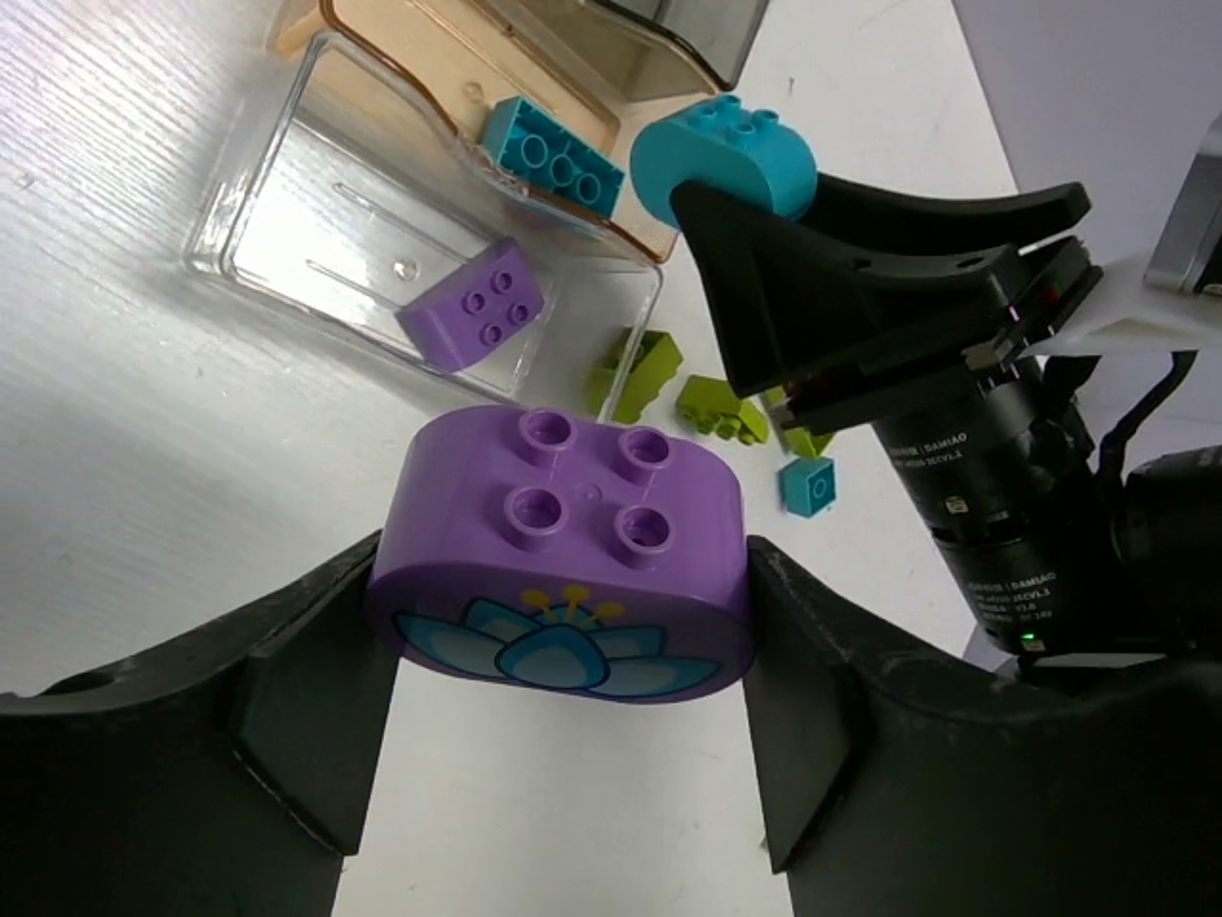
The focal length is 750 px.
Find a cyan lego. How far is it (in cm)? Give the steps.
Location: (554, 157)
Edge pixels: (490, 117), (615, 201)
Span in pixels = √((615 − 490)² + (201 − 117)²) = 151 px
Actual span ≈ 6.5 cm
Distance from the camera = focal length × actual span / span in pixels = 750 × 6.5 / 151 = 32.3 cm
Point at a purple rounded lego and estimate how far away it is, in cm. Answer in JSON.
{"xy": [564, 516], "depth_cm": 10.6}
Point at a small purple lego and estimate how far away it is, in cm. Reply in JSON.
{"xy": [472, 306], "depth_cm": 31.4}
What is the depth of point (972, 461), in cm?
24.1
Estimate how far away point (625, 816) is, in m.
0.481
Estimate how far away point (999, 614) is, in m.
0.262
